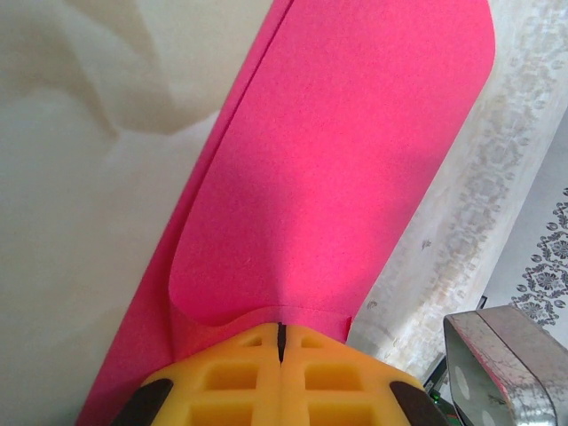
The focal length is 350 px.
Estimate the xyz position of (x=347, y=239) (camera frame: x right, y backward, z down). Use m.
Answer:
(0.021, -0.107, 0.007)

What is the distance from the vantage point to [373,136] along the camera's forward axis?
0.095 m

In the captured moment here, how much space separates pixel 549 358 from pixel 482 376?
0.017m

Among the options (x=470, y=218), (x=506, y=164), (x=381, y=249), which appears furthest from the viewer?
(x=506, y=164)

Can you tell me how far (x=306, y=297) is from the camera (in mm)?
101

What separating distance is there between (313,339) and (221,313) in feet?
0.074

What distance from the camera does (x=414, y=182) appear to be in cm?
13.0

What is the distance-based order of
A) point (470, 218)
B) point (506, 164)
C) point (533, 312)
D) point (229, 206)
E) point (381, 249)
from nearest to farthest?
point (229, 206) → point (381, 249) → point (470, 218) → point (506, 164) → point (533, 312)

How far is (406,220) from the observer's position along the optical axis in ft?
0.464

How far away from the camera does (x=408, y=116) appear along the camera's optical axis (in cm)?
10.5

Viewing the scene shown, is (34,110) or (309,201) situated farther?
(309,201)

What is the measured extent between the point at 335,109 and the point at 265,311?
0.169 ft

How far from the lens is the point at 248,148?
0.208 ft

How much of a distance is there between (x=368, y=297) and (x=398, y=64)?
0.300 ft

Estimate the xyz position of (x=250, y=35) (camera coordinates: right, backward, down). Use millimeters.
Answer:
(-4, -55, -29)

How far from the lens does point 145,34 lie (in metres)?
0.043

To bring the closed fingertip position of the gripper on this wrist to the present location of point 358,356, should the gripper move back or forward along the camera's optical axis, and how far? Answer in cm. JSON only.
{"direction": "back", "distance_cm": 2.1}

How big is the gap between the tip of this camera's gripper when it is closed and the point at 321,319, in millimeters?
24

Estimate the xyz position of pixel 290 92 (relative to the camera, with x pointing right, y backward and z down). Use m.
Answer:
(0.002, -0.066, -0.023)

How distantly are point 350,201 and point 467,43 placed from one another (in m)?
0.067

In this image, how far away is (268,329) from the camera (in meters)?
0.086

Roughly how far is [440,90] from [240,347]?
10.1 centimetres

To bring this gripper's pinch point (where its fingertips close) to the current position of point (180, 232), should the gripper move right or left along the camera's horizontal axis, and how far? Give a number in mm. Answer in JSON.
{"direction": "left", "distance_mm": 17}

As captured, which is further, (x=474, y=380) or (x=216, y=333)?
(x=474, y=380)

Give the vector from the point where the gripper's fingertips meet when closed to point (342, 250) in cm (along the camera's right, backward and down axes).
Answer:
(1.9, -1.4, -2.4)

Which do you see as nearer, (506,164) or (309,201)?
(309,201)

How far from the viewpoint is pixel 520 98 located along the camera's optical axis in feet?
0.733
